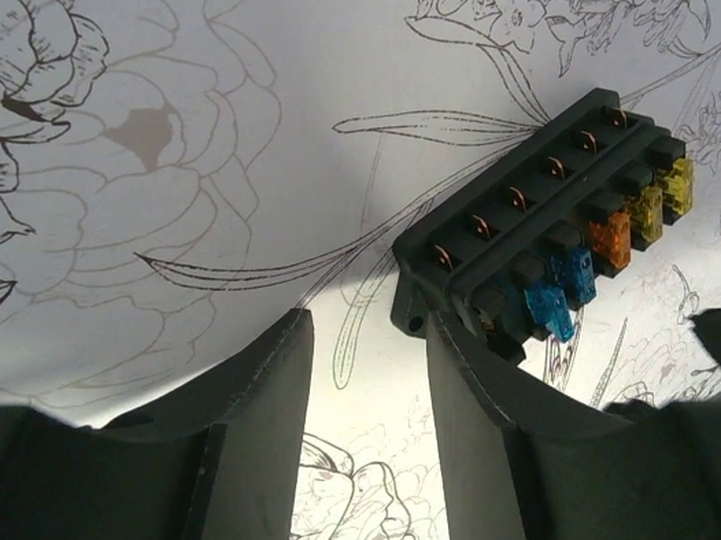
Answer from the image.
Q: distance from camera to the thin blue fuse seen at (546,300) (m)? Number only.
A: 0.152
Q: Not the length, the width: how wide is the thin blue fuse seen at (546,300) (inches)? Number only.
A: 0.4
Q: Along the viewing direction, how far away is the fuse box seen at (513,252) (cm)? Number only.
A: 15.1
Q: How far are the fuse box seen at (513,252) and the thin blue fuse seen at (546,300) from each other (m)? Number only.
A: 0.017
